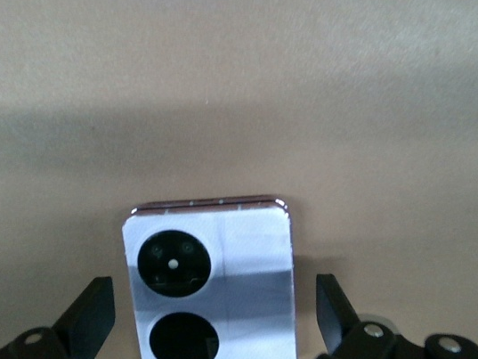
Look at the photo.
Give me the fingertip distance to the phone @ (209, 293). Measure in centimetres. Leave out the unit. 1.6
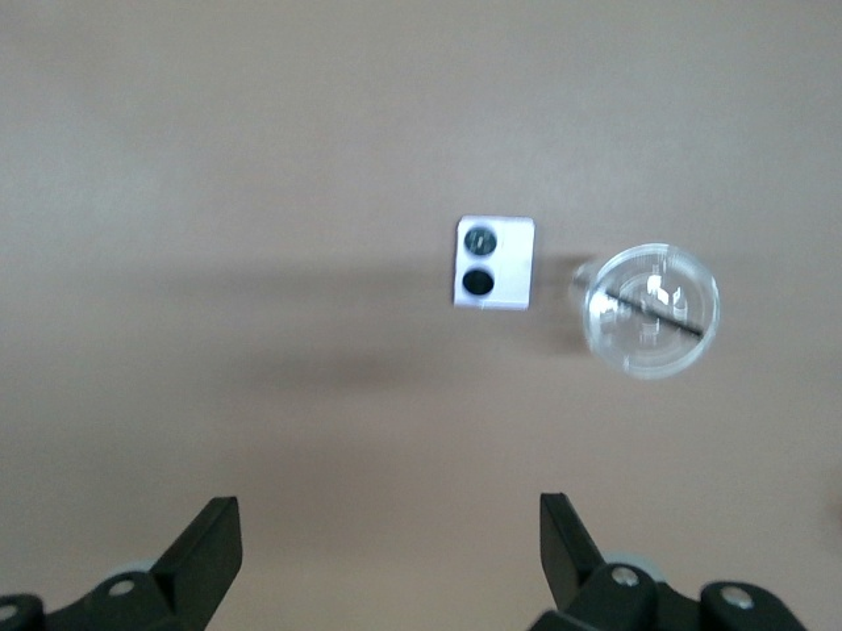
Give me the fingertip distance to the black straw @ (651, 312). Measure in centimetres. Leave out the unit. 27.9
